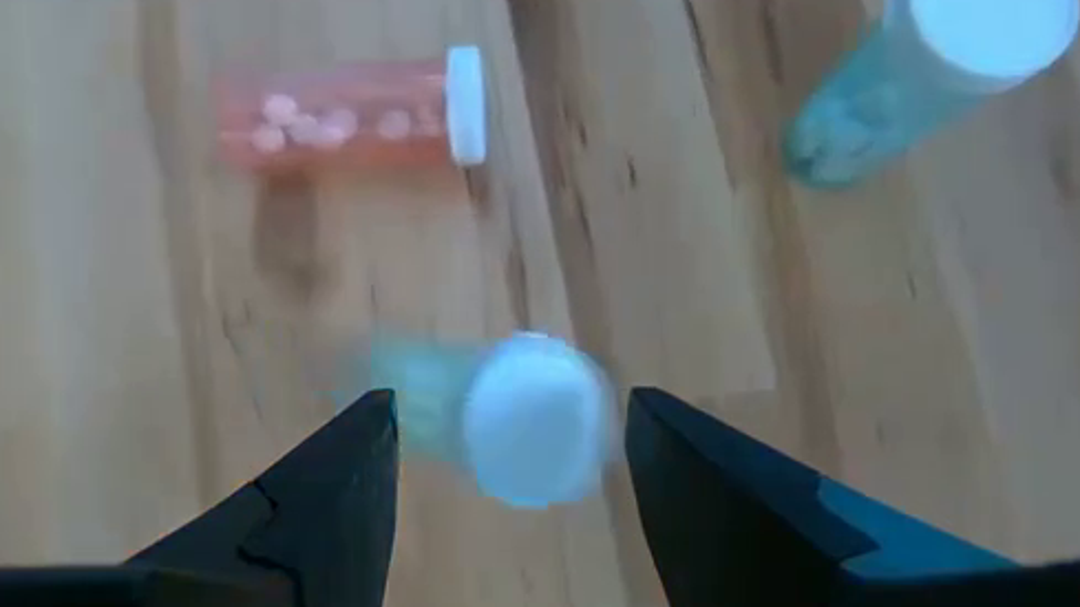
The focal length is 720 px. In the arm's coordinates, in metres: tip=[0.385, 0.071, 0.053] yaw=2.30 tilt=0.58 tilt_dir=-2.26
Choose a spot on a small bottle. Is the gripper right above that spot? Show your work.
Small bottle: at (979, 25)
Where the gripper would land: (526, 415)
Offset right in the image ~ 0.073 m
Offset up in the image ~ 0.061 m
Image right, in the arm's axes = (cos(yaw), sin(yaw)) = (cos(2.30), sin(2.30)) = (-0.666, 0.746)
Image up, in the arm's axes = (-sin(yaw), cos(yaw)) = (-0.746, -0.666)
Move = offset right * image right + offset up * image up = 0.073 * (-0.666, 0.746) + 0.061 * (-0.746, -0.666) = (-0.094, 0.014) m
Target = tip + move = (0.385, 0.071) + (-0.094, 0.014) = (0.291, 0.085) m
Length of the move = sqrt((-0.094)**2 + 0.014**2) = 0.095 m
Lined up (within 0.02 m)? 0.095 >= 0.02, so no
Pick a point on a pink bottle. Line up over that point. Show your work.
Pink bottle: at (369, 113)
Where the gripper would land: (526, 415)
Offset right in the image ~ -0.038 m
Offset up in the image ~ 0.076 m
Image right, in the arm's axes = (cos(yaw), sin(yaw)) = (cos(2.30), sin(2.30)) = (-0.666, 0.746)
Image up, in the arm's axes = (-sin(yaw), cos(yaw)) = (-0.746, -0.666)
Move = offset right * image right + offset up * image up = -0.038 * (-0.666, 0.746) + 0.076 * (-0.746, -0.666) = (-0.031, -0.079) m
Target = tip + move = (0.385, 0.071) + (-0.031, -0.079) = (0.354, -0.008) m
Length of the move = sqrt((-0.031)**2 + (-0.079)**2) = 0.085 m
Lined up before the move (within 0.02 m)? 0.085 >= 0.02, so no
